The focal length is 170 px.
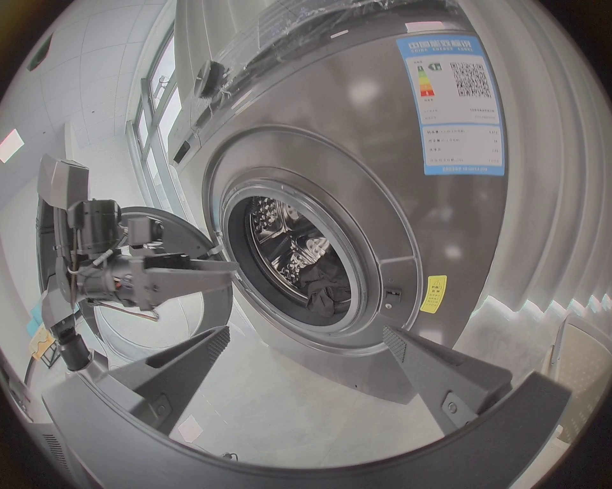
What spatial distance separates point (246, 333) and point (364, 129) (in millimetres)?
875

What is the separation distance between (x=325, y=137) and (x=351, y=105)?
36mm

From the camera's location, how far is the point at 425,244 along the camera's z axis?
130 mm

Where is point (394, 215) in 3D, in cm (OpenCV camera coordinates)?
(7.9, -2.6, 13.8)

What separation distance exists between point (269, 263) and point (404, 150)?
41.5 centimetres

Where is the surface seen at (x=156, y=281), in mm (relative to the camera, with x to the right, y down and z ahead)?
(-113, 28, 96)

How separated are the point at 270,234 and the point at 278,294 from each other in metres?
0.263

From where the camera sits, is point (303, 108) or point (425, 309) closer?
point (303, 108)

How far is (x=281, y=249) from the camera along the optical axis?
60.1 cm

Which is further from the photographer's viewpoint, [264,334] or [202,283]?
[264,334]

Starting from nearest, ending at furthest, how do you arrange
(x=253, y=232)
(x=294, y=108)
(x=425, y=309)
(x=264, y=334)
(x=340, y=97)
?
(x=340, y=97)
(x=294, y=108)
(x=425, y=309)
(x=253, y=232)
(x=264, y=334)

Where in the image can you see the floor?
(300, 407)

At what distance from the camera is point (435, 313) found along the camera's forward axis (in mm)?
151

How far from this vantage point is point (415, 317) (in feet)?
0.560

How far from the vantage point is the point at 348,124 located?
0.116 meters

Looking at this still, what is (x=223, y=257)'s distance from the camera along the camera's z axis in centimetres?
40.4

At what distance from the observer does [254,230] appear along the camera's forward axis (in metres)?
0.426
